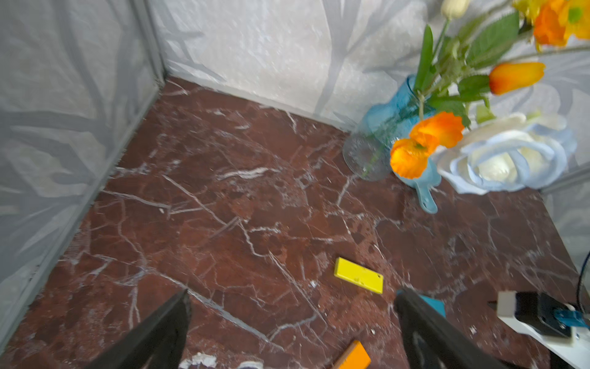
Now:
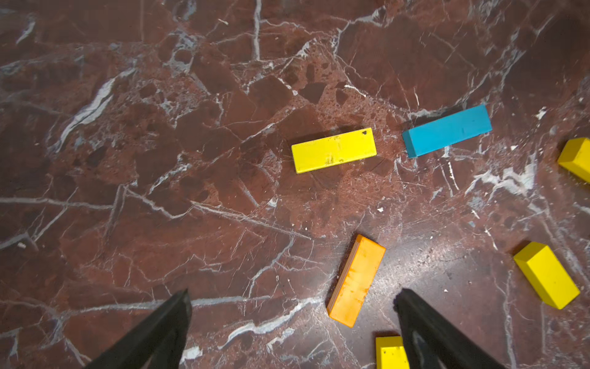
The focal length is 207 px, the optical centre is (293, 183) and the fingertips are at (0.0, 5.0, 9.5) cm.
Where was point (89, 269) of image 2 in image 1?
[186, 250]
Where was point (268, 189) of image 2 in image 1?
[314, 273]
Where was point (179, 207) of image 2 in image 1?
[261, 250]
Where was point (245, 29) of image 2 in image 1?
[337, 189]
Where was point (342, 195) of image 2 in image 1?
[354, 306]
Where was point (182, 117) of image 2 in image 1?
[289, 206]
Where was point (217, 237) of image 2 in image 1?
[272, 283]
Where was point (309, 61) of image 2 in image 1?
[361, 222]
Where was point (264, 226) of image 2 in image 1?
[302, 295]
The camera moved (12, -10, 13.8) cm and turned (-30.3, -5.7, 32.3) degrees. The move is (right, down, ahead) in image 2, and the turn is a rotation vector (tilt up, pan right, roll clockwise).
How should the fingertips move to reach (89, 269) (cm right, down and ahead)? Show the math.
In image 1: (186, 250)
Lens distortion: small
With the camera's turn undone = (186, 250) rotated by (30.3, 5.7, -32.3) degrees = (235, 179)
Disparity in x = 235 - 89 = 146 px
Pixels from centre = 235 - 293 = -58 px
Depth = (focal length · move right - pixels from centre · move ahead) / disparity = (207 · 12 - (-58) · 13.8) / 146 = (2484 - (-800.4)) / 146 = 3284.4 / 146 = 22.5 cm
Right of the camera ≈ -22.3 cm
Down from the camera ≈ 8.8 cm
Offset = (right, down, depth) - fingertips = (-22.3, 8.8, 22.5) - (0.0, 5.0, 9.5) = (-22.3, 3.8, 13.0) cm
If I closed now, would that point be between the fingertips? no
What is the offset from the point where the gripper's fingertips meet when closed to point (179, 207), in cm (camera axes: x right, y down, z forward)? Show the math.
In image 1: (261, 250)
Lens distortion: small
With the camera's turn undone = (261, 250) rotated by (30.3, 5.7, -32.3) degrees = (291, 144)
Disparity in x = 291 - 179 = 112 px
Pixels from centre = 291 - 293 = -2 px
Depth = (focal length · move right - pixels from centre · move ahead) / disparity = (207 · 12 - (-2) · 13.8) / 112 = (2484 - (-27.6)) / 112 = 2511.6 / 112 = 22.4 cm
Right of the camera ≈ -12.4 cm
Down from the camera ≈ 2.4 cm
Offset = (right, down, depth) - fingertips = (-12.4, 2.4, 22.4) - (0.0, 5.0, 9.5) = (-12.4, -2.6, 12.9) cm
If I closed now, would that point be between the fingertips? no
